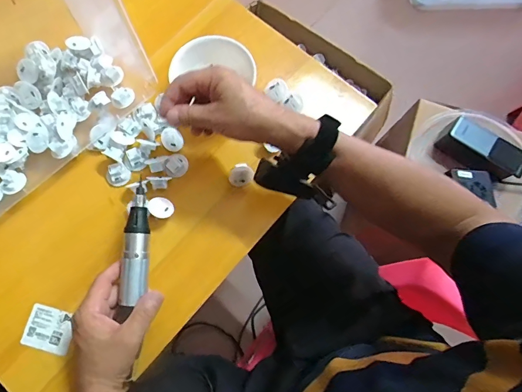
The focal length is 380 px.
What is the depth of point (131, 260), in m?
0.43
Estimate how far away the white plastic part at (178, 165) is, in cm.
52.8
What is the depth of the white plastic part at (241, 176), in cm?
52.2
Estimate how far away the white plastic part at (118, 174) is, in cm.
52.2
